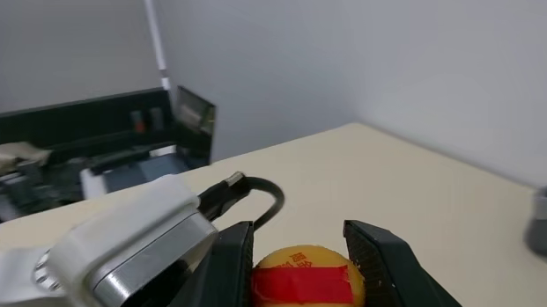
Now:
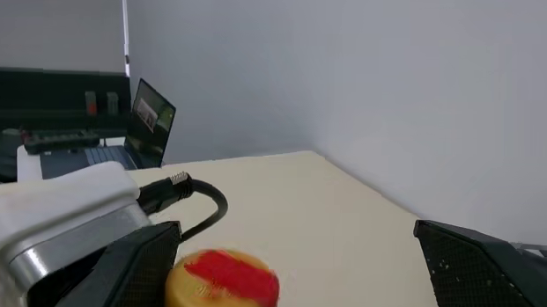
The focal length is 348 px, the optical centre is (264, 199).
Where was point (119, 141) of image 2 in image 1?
[169, 149]
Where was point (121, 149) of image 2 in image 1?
[171, 156]
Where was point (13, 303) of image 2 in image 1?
moved
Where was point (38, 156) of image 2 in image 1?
[100, 176]
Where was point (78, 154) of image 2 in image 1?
[134, 168]
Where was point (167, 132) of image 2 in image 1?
[211, 133]
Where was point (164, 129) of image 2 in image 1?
[208, 132]
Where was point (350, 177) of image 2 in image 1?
[403, 142]
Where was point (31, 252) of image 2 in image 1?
moved
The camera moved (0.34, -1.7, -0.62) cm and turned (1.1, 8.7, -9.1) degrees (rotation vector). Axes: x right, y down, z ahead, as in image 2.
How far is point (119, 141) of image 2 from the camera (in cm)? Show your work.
Match in image 1: (169, 149)
Lens distortion: small
Corrected for the turn = (169, 149) rotated by (-1.1, -8.7, 9.1) degrees = (119, 134)
Disparity in y = 134 - 141 = -7 px, too small to triangulate
Depth by eye ~ 97.2 cm
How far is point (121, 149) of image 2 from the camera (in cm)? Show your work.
Match in image 1: (171, 156)
Lens distortion: small
Corrected for the turn = (171, 156) rotated by (-1.1, -8.7, 9.1) degrees = (120, 141)
Disparity in y = 141 - 149 = -8 px, too small to triangulate
Depth by eye ~ 94.7 cm
